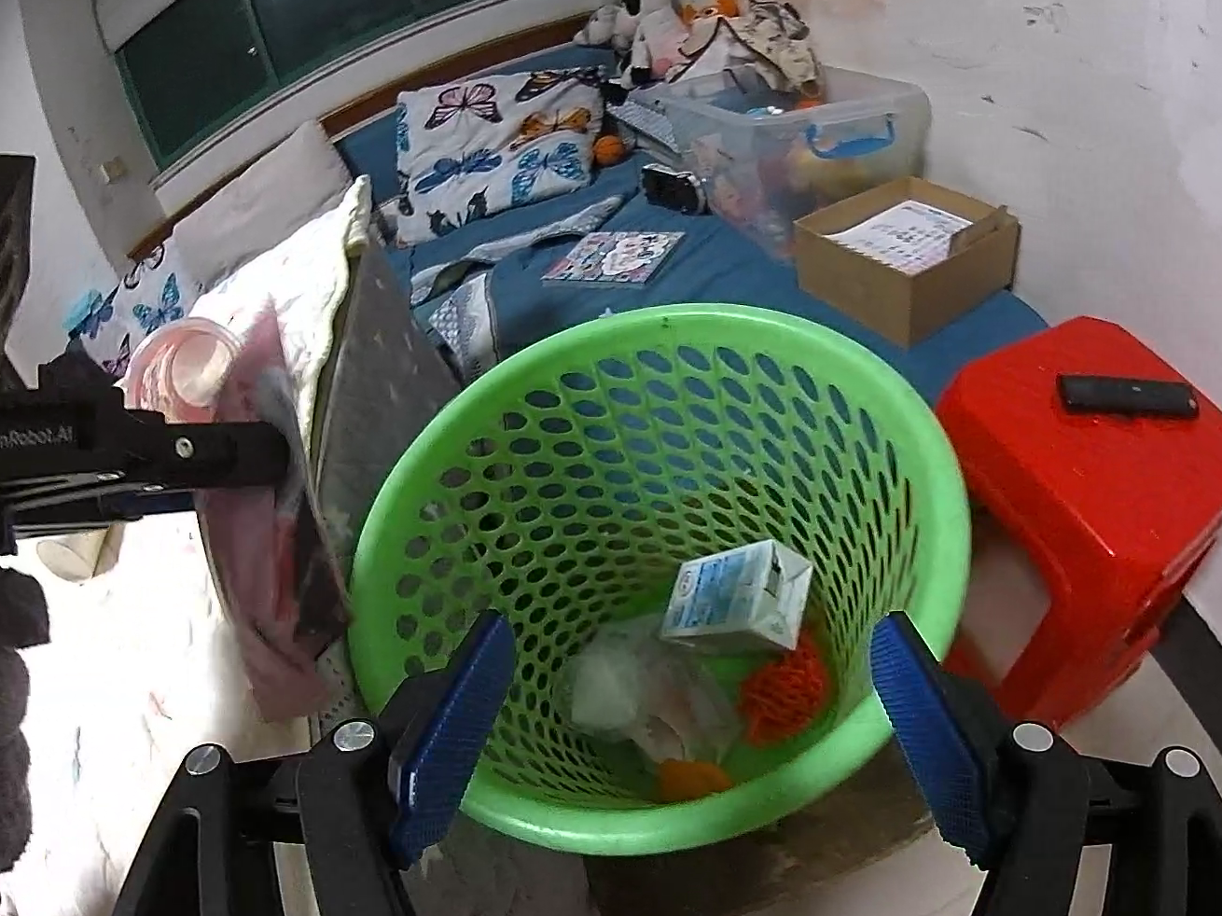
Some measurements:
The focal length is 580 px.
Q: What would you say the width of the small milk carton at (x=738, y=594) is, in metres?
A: 0.075
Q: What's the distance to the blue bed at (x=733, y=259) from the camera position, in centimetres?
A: 86.9
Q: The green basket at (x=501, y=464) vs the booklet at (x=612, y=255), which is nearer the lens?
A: green basket
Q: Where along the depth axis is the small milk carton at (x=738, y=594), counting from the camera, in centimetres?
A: 36.5
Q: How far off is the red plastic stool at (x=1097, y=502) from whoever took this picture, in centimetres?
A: 37.8
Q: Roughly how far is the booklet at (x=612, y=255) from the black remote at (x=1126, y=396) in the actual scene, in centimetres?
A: 81.6
